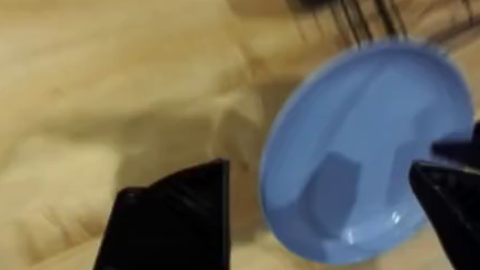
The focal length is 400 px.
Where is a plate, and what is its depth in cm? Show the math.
Location: (364, 150)
Opposite edges: (302, 256), (418, 43)
Size in pixels = sqrt((418 - 302)^2 + (256 - 43)^2) = 243 px
Physical size ≈ 17.3 cm
Distance from the camera = focal length * physical size / size in pixels = 400 * 17.3 / 243 = 28.5 cm
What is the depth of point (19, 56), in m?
0.40
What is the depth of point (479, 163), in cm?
28.4
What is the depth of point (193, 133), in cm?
43.9
